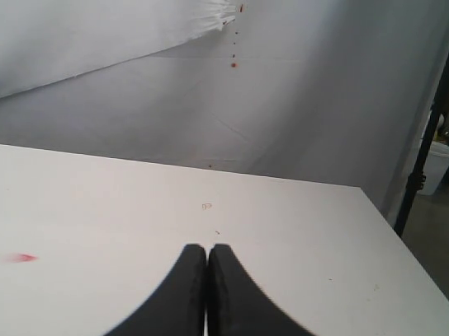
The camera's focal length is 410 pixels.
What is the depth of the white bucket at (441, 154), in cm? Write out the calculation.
Physical size ≈ 32.2 cm
Opposite edges: (430, 195), (446, 145)
Apparent size = √((446 − 430)² + (195 − 145)²) = 52 px
Distance from the camera = focal length × physical size ÷ apparent size = 410 × 32.2 ÷ 52 = 253.9 cm
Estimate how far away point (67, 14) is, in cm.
86.3
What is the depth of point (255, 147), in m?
1.003
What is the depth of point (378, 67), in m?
0.931
